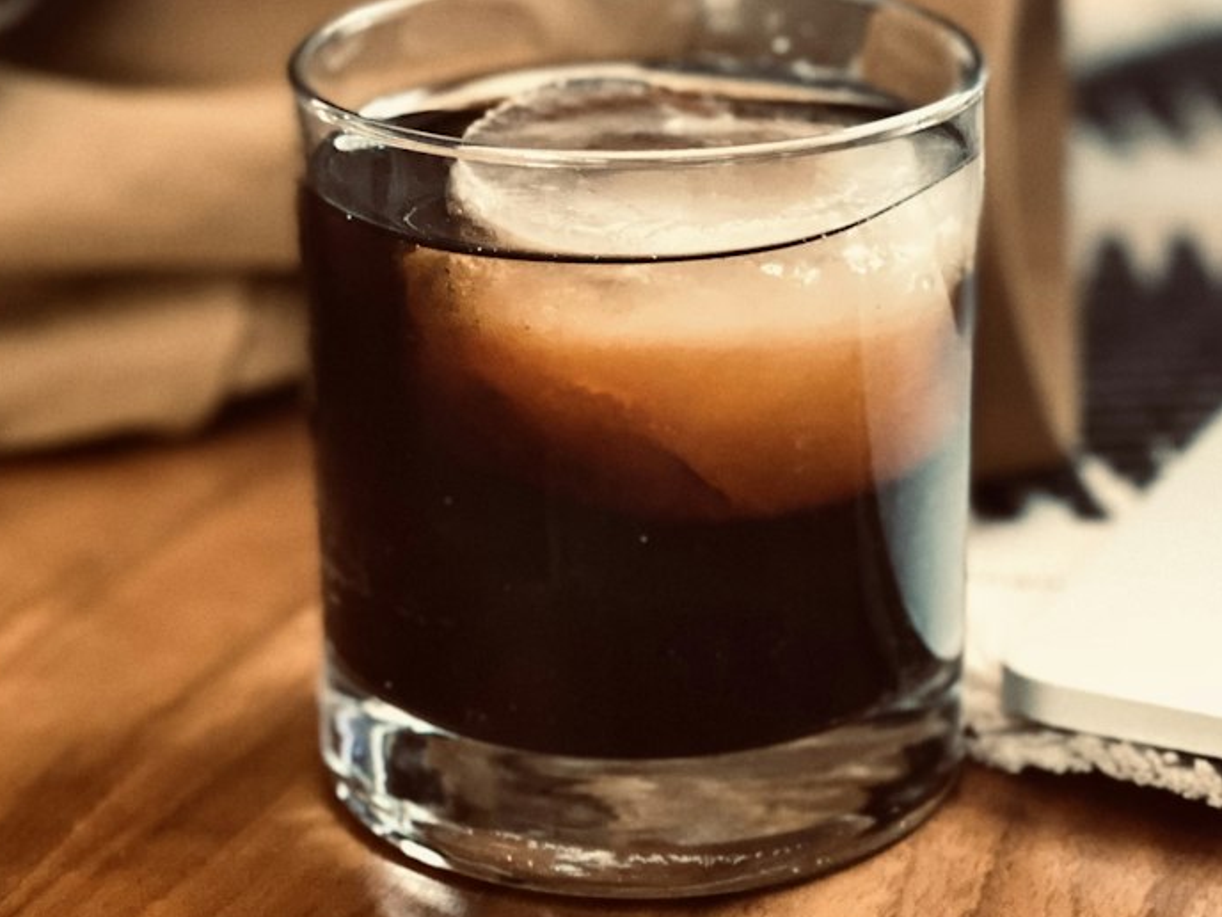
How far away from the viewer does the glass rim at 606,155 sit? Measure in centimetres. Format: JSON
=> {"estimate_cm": 42.1}
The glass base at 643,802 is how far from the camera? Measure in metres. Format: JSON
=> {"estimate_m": 0.439}
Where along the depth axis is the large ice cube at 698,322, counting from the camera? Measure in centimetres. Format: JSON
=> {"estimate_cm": 43.2}
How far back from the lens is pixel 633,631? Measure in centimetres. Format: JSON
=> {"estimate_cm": 43.5}
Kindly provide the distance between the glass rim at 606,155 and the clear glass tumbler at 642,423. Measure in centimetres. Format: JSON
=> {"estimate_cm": 3.4}
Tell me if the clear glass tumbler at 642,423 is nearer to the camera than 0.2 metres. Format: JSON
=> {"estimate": false}
